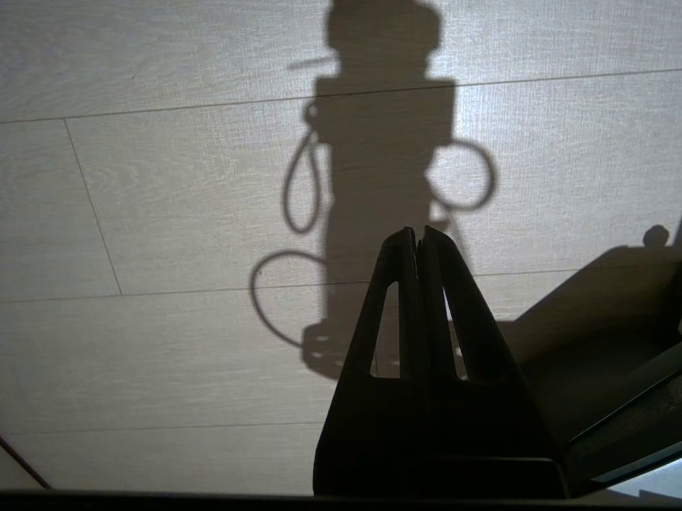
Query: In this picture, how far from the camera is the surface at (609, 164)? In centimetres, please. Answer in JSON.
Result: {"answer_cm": 43.5}
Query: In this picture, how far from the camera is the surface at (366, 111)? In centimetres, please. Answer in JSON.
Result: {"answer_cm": 44.0}
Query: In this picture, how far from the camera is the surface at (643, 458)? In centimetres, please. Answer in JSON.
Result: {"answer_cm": 27.9}
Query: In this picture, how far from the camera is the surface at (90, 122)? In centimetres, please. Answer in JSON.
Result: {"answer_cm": 47.2}
